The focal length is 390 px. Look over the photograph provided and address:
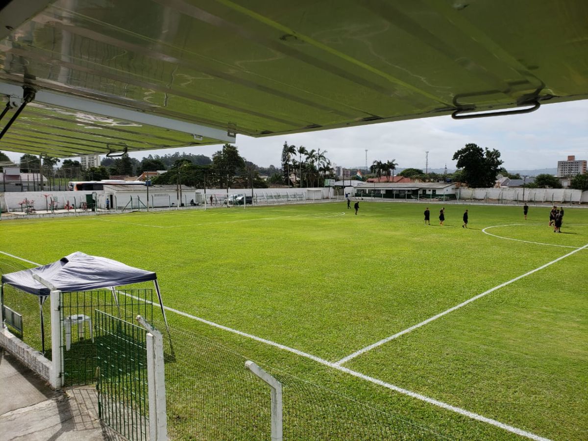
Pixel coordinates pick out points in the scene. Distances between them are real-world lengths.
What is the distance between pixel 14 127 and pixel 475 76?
529 centimetres

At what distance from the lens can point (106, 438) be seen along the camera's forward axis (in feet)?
15.5

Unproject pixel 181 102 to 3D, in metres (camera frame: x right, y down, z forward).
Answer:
(-1.02, -1.08, 3.50)

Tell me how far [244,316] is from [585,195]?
78.4 meters

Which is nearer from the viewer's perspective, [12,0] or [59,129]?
[12,0]

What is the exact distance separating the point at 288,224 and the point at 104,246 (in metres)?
15.6

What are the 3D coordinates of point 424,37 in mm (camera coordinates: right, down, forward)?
(686, -961, 2025)

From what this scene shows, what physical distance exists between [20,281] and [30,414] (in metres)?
3.21

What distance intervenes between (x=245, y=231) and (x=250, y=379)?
2242 centimetres

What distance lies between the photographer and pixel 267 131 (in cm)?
473

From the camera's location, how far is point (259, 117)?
13.2 ft

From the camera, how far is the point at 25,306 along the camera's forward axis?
9250 mm

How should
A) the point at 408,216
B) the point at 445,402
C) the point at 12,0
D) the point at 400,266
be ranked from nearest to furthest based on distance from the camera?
the point at 12,0
the point at 445,402
the point at 400,266
the point at 408,216

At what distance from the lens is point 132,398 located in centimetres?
484

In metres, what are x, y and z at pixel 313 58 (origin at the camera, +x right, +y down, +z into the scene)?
(0.12, -1.00, 2.38)

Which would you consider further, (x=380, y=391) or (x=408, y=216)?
(x=408, y=216)

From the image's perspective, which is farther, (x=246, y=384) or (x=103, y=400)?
(x=246, y=384)

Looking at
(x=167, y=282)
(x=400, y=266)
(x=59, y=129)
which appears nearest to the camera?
(x=59, y=129)

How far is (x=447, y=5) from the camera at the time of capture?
174 centimetres

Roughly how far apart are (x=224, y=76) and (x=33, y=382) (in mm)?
5960

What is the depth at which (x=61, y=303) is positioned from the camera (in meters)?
6.09

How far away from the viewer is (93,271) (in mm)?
7410

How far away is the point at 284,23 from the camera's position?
6.32 feet
